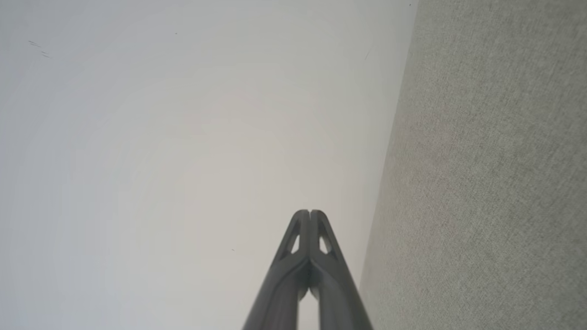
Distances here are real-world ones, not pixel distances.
how far away is point [508, 27] from point [527, 251]
Tell me briefly.
Answer: approx 0.124 m
For this image, determine the depth of point [508, 27]. Tell me briefly.
Answer: Maybe 0.153 m.
depth check: point [539, 156] vs point [394, 155], which is farther
Tell me briefly.
Answer: Point [394, 155] is farther.
Point [540, 151] closer than 0.3 m to the lens? Answer yes or no.
Answer: Yes.
